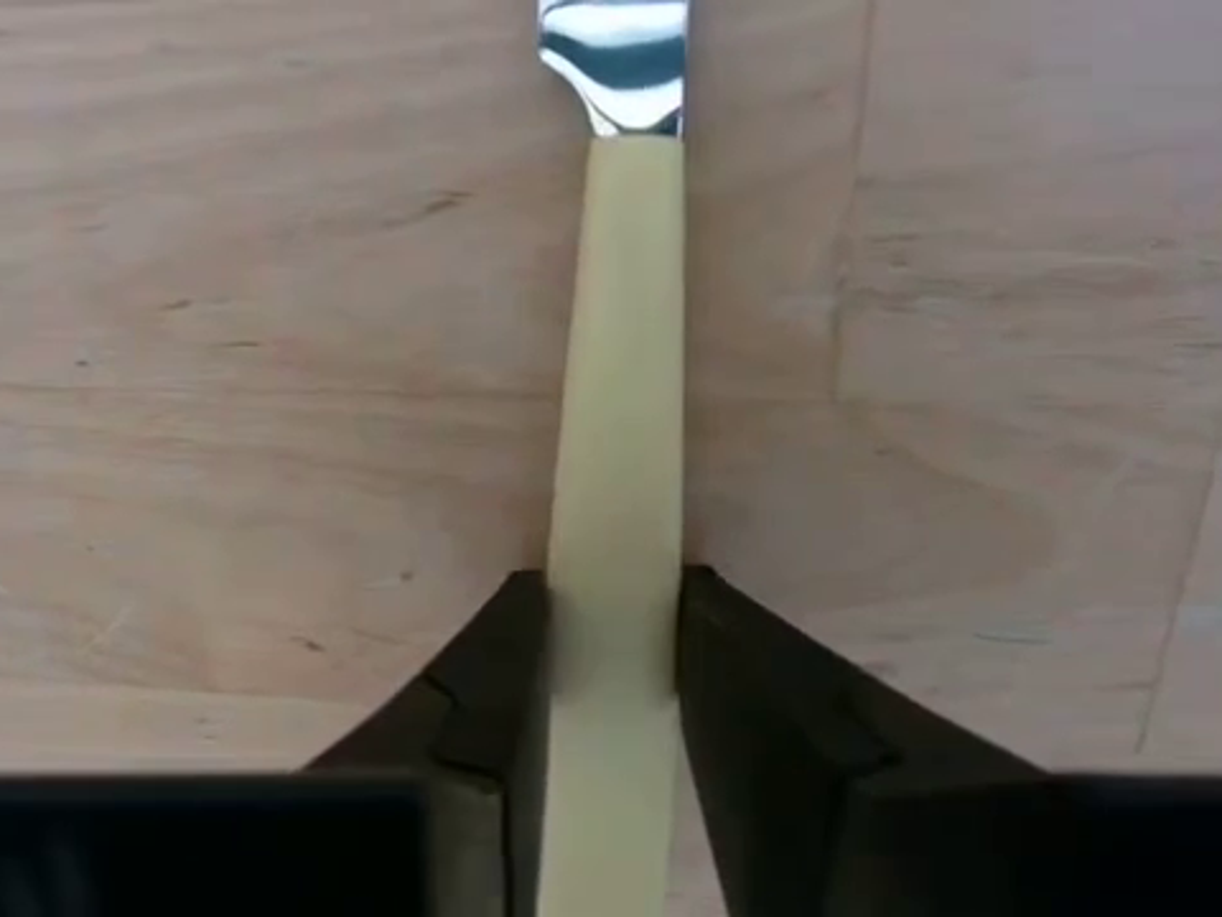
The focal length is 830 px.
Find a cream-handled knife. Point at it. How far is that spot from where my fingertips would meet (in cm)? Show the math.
Where the fingertips would meet: pixel (606, 603), depth ≈ 10.9 cm
Cream-handled knife: pixel (609, 39), depth ≈ 8.0 cm
Forward = object depth - fingertip depth = 8.0 - 10.9 = -2.9 cm
Right of the fingertips ≈ -0.2 cm
Down from the fingertips ≈ -6.0 cm
Straight-line distance = √(forward² + right² + down²) = √((-2.9)² + (-0.2)² + (-6.0)²) = 6.7 cm
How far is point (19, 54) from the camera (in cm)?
8.9
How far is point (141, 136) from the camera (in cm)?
8.9
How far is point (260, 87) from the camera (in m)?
0.086
